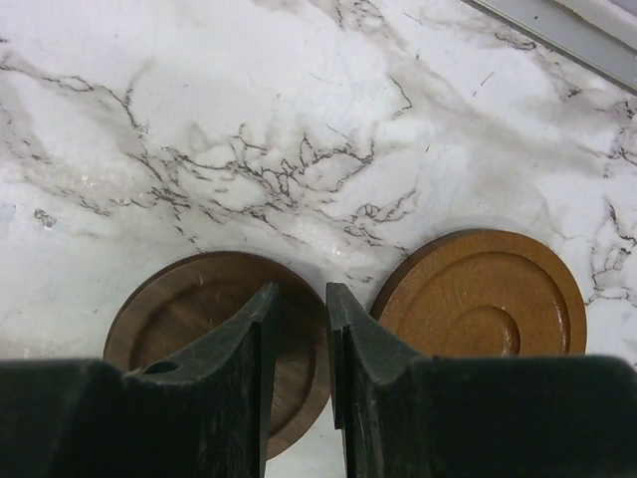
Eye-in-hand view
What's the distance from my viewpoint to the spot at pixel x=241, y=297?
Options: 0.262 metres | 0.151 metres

0.151 metres

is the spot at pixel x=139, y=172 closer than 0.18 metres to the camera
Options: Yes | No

Yes

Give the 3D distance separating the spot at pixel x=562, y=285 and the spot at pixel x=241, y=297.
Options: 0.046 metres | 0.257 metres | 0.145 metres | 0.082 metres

0.145 metres

